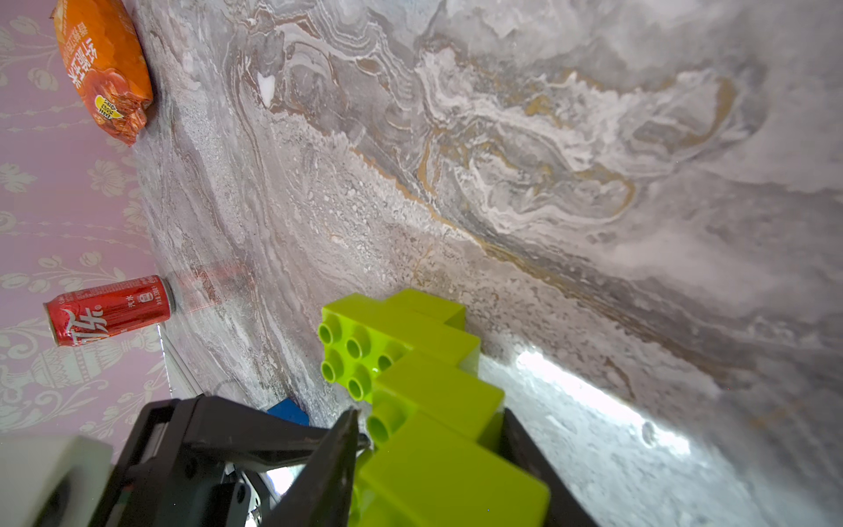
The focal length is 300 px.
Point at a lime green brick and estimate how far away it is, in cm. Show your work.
Location: (423, 385)
Endpoints: (372, 399), (502, 403)
Size in the image = √((502 - 372)² + (403 - 399)²) = 130 px
Real size ≈ 3.7 cm
Depth = focal length · real size / size in the image = 300 · 3.7 / 130 = 8.5 cm
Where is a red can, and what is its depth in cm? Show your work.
Location: (95, 313)
Endpoints: (103, 286), (117, 333)
Size in the image = √((117 - 103)² + (333 - 286)²) = 49 px
Real size ≈ 6.1 cm
Depth = focal length · real size / size in the image = 300 · 6.1 / 49 = 37.3 cm
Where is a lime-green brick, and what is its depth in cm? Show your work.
Location: (434, 480)
Endpoints: (360, 469), (521, 469)
Size in the image = 521 - 360 = 161 px
Real size ≈ 3.5 cm
Depth = focal length · real size / size in the image = 300 · 3.5 / 161 = 6.5 cm
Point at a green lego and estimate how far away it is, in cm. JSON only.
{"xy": [370, 330], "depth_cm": 11.3}
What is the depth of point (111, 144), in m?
0.441
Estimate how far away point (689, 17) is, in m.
0.072
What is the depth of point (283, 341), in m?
0.245
